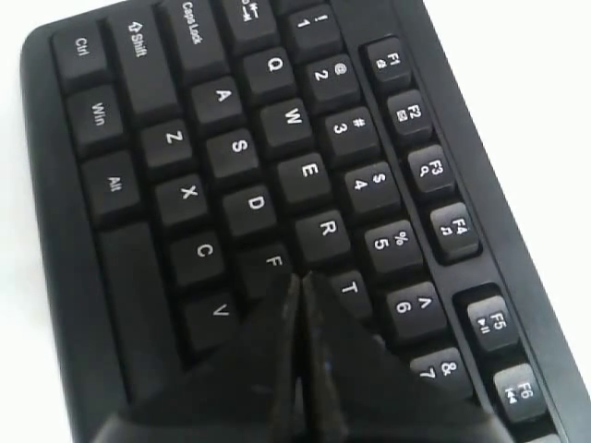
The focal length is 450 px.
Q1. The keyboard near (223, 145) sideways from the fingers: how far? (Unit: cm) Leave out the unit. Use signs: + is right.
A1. -2.3

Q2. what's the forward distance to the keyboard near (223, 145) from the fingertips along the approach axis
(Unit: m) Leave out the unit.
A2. 0.037

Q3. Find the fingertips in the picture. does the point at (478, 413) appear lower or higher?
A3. lower

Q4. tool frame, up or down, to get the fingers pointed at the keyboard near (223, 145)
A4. up

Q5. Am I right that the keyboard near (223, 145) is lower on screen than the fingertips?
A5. no

